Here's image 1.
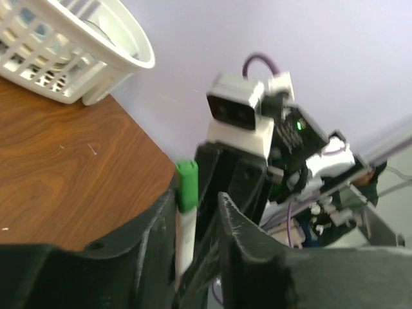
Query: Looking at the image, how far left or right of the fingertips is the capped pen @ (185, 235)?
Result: Left: 7 millimetres.
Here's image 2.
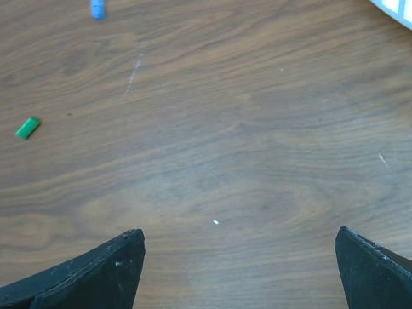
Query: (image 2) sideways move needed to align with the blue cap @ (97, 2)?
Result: Left: 167 millimetres.
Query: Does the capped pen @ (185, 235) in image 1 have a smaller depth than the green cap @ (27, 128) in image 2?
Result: Yes.
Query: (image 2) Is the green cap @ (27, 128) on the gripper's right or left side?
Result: Left.
